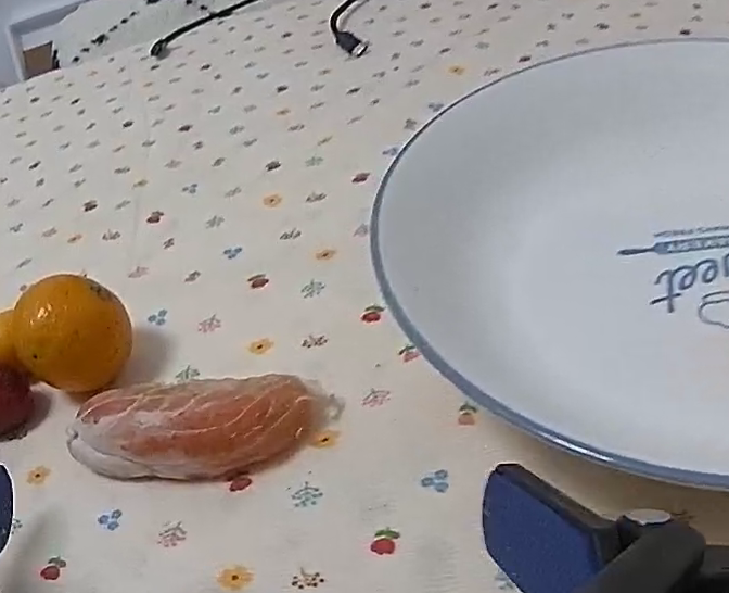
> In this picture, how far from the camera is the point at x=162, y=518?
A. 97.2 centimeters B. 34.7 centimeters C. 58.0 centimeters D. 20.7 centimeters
D
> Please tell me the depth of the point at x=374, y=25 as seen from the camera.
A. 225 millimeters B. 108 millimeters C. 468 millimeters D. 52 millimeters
C
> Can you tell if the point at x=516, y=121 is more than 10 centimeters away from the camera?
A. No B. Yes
B
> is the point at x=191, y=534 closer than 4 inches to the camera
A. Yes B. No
B
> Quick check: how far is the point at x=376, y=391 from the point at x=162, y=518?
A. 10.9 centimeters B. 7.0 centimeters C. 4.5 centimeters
B
